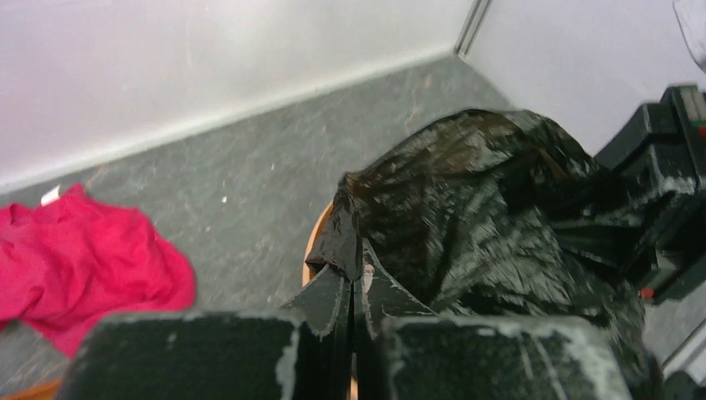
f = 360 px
Tell me the distance from the viewpoint to pixel <386, 27>. Report lengths in inches.
28.2 in
Tell me the distance from the viewpoint to pixel <439, 27>. Report lengths in inches.
31.6 in
Tell me the distance from the viewpoint to pixel <32, 42>. Report lengths in inches.
16.8 in
Tell me the distance from the viewpoint to pixel <616, 21>. Report lengths in inches.
23.7 in
Tell me the distance from the viewpoint to pixel <236, 151>. Report lengths in inches.
24.4 in
